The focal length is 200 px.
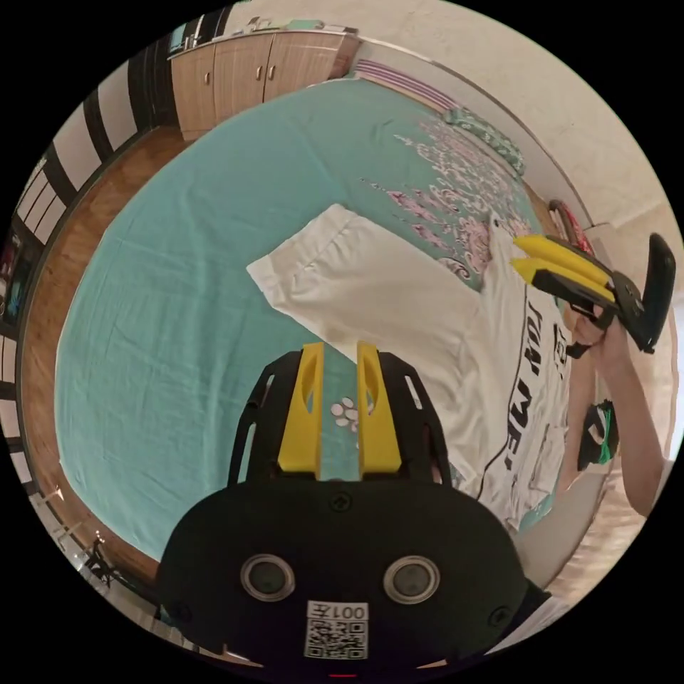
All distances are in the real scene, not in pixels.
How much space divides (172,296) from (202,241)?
0.07m

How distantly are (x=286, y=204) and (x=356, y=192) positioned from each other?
0.332 feet

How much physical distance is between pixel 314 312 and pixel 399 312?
0.306ft

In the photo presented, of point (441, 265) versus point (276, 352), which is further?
point (441, 265)

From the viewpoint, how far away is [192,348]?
0.15 meters

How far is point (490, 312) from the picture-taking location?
0.835ft

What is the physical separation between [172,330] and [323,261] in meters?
0.16

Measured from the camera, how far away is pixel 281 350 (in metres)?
0.17

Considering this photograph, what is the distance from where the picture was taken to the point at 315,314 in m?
0.18

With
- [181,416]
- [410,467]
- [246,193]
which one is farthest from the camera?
[246,193]

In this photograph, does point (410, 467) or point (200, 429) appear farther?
point (200, 429)

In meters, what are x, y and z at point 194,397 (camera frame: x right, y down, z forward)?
(-0.131, 0.044, 0.143)

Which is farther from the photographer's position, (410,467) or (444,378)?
(444,378)

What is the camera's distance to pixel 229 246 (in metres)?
0.17

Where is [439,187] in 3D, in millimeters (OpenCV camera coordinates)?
(192, -322, 300)

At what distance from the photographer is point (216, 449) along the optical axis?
0.14 metres

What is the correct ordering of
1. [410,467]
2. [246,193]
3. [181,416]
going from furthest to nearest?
[246,193] > [181,416] > [410,467]

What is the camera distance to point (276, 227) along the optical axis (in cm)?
18.9

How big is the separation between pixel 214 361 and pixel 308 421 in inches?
5.05

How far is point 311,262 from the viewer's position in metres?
0.19

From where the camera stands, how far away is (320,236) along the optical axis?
19.9cm

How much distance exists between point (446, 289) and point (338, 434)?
0.690 ft

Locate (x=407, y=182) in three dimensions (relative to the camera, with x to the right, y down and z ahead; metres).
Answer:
(0.111, -0.288, 0.271)
